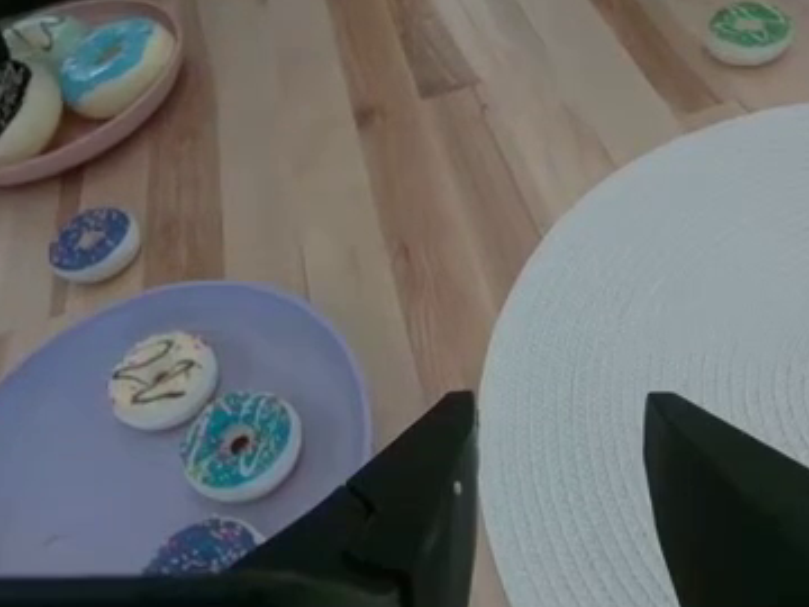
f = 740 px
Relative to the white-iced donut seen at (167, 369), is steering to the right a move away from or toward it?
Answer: away from
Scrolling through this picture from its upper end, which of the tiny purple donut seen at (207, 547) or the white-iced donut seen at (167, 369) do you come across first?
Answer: the white-iced donut
